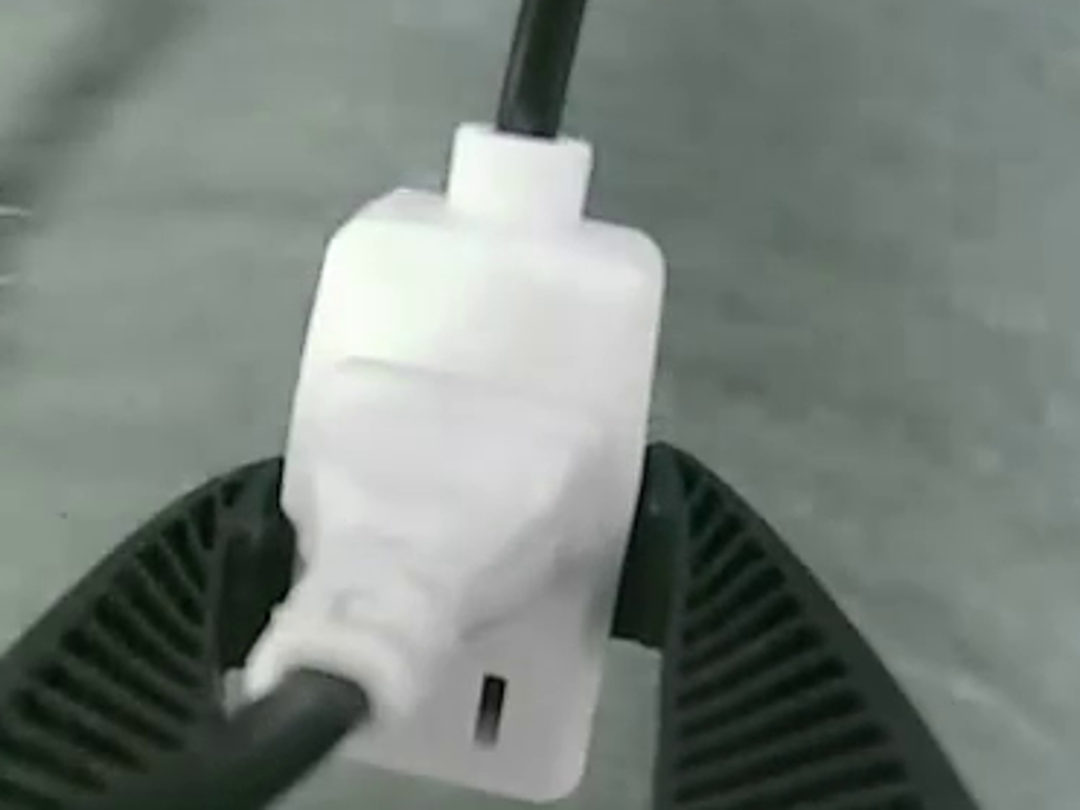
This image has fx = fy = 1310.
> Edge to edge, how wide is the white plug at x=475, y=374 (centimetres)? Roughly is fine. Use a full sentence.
Edge to edge, the white plug at x=475, y=374 spans 3 cm.
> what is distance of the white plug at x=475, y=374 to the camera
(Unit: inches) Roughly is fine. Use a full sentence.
The camera is separated from the white plug at x=475, y=374 by 5 in.
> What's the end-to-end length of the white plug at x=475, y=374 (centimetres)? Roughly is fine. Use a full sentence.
The longest measurement of the white plug at x=475, y=374 is around 6 cm.
